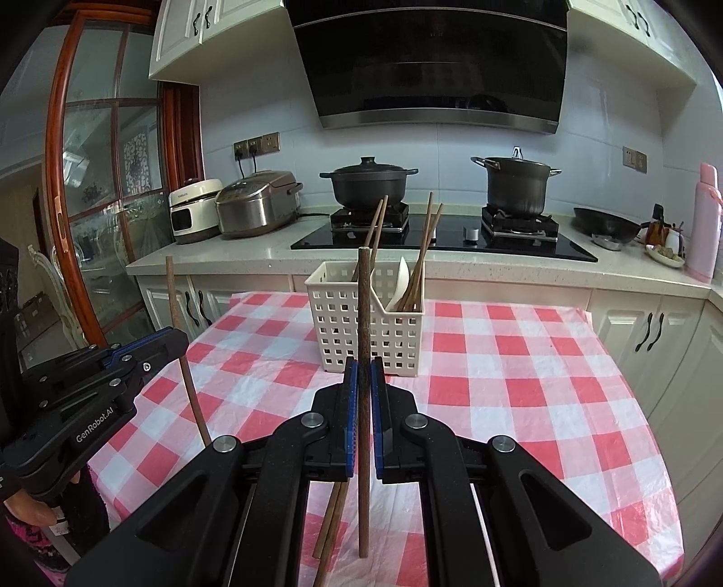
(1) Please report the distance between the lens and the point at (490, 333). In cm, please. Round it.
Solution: 47 cm
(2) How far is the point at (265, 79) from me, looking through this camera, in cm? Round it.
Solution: 93 cm
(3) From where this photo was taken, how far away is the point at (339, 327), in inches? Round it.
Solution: 14 in
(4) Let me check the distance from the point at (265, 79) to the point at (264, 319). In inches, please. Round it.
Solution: 45 in
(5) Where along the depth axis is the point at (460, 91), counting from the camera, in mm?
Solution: 712 mm
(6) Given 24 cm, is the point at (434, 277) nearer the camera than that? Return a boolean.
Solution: false
